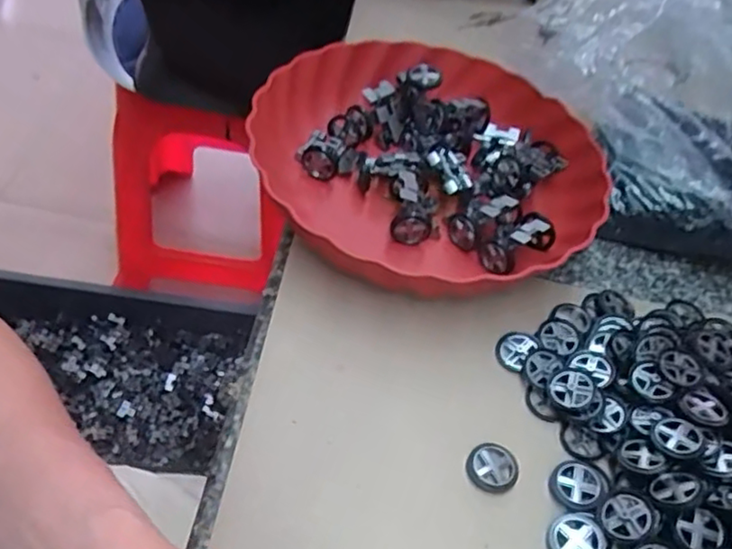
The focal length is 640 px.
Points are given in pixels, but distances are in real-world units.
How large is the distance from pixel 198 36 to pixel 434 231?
519 mm

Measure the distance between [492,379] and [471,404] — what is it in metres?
0.026

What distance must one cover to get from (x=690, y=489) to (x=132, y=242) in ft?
3.378

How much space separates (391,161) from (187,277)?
78.5 cm

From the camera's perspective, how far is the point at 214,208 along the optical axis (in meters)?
1.446

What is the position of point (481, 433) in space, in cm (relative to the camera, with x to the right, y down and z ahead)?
(6.5, 9.0, 35.5)

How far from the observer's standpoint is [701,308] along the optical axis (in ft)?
1.487

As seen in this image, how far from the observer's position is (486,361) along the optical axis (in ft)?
1.291

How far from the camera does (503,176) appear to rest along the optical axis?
479mm

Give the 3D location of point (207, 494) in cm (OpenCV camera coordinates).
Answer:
(-8.0, 11.2, 31.4)

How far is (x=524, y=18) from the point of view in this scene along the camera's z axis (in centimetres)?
45.3

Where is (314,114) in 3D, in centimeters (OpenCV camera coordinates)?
(-4.1, -12.5, 51.1)

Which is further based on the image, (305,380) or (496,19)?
(496,19)

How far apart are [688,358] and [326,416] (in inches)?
8.50

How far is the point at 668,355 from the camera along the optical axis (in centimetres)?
37.9

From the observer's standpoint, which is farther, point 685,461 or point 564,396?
point 564,396

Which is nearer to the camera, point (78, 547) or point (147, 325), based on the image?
point (78, 547)

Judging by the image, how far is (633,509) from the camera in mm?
324

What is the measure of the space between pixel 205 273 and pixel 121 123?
284 mm

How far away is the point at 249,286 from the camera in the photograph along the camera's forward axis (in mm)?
1134

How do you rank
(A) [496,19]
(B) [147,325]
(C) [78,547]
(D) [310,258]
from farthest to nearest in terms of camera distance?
(B) [147,325] > (A) [496,19] > (D) [310,258] > (C) [78,547]

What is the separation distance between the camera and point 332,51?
49.8cm

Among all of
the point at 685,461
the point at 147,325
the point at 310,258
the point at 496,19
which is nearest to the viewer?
the point at 685,461
